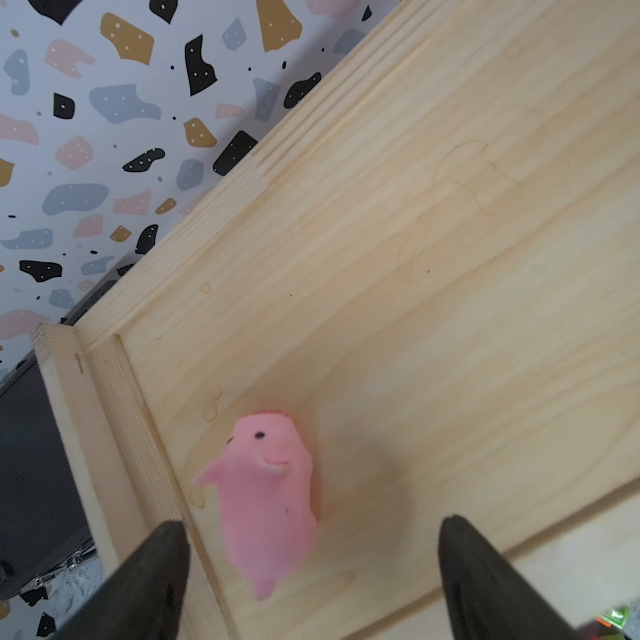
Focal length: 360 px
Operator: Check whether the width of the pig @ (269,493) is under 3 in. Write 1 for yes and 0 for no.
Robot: 1
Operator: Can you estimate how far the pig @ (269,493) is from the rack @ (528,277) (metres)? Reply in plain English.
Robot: The actual distance between the rack @ (528,277) and the pig @ (269,493) is close to 0.103 m.
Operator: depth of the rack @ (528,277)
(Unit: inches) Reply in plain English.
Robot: The z-distance from the camera to the rack @ (528,277) is 4.5 in.
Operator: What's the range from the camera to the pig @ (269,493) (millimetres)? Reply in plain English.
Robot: The camera is separated from the pig @ (269,493) by 111 mm.
